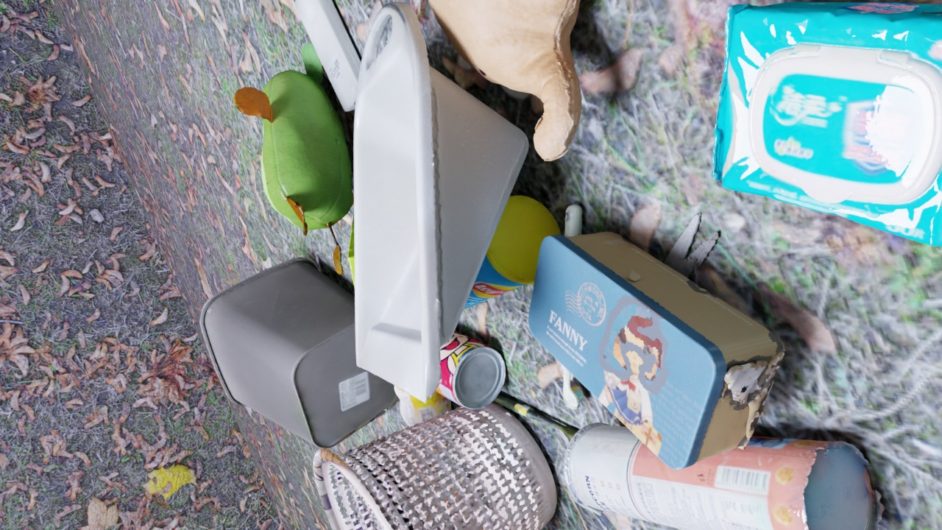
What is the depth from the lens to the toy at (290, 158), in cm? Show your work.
Edges: (274, 76), (341, 274)
True size across the view ≈ 22.8 cm
Apparent size = √((341 − 274)² + (274 − 76)²) = 209 px
Focal length ≈ 680 px
Distance from the camera = focal length × true size / apparent size = 680 × 22.8 / 209 = 74.2 cm
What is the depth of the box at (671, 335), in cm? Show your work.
Edges: (535, 276), (758, 416)
True size across the view ≈ 17.3 cm
Apparent size = √((758 − 535)² + (416 − 276)²) = 263 px
Distance from the camera = focal length × true size / apparent size = 680 × 17.3 / 263 = 44.7 cm
